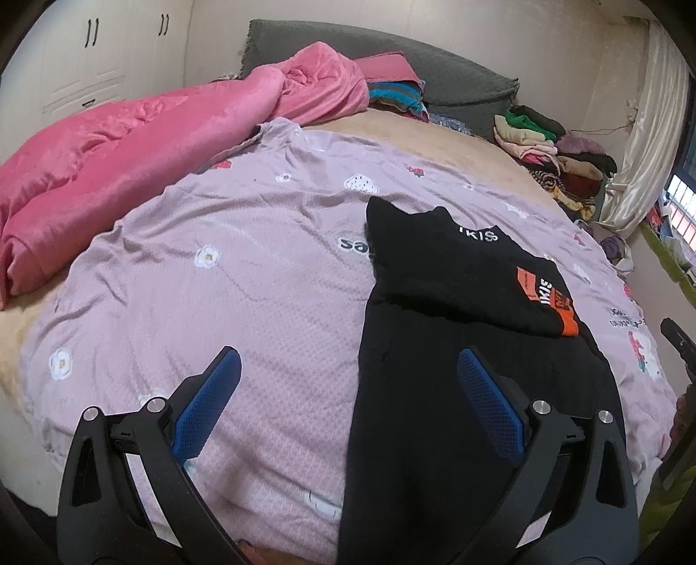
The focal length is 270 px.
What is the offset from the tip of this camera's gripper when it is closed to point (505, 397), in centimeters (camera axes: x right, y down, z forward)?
(5.2, 0.4, -6.1)

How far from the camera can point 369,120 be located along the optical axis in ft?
3.591

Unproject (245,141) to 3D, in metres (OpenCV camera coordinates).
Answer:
(-0.234, -0.311, 0.529)

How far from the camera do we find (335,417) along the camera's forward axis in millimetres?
179

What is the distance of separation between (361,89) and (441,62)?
0.931 metres

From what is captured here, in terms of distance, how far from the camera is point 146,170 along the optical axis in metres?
0.300

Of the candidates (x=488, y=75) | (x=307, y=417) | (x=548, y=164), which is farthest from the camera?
(x=488, y=75)

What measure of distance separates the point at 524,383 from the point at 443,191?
0.449 meters

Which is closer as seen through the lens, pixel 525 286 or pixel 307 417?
pixel 307 417

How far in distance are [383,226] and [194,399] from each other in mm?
300

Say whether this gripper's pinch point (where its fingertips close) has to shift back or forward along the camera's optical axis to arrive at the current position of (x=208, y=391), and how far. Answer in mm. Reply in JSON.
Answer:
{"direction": "back", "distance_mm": 52}

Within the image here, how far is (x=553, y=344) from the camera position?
275mm

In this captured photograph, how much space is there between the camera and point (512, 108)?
4.717 feet

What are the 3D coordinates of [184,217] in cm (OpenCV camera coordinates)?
(-22.4, -8.2, 31.4)

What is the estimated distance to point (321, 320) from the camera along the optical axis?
249 mm

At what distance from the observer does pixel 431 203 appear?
48.6cm

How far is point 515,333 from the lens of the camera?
0.913ft

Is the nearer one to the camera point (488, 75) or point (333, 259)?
point (333, 259)

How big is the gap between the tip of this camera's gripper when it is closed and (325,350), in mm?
98

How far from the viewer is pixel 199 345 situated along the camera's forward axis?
0.200 meters

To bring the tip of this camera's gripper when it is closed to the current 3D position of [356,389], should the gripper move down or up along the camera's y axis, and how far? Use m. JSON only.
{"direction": "down", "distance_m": 0.055}

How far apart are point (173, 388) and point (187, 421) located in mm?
135

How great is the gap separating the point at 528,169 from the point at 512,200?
1.133 metres

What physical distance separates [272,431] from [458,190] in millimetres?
622

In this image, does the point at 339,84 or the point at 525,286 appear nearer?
the point at 525,286

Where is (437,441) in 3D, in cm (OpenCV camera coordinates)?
(6.9, 12.6, 16.8)

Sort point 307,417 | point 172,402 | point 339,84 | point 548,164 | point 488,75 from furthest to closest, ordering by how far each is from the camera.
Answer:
1. point 488,75
2. point 548,164
3. point 339,84
4. point 307,417
5. point 172,402
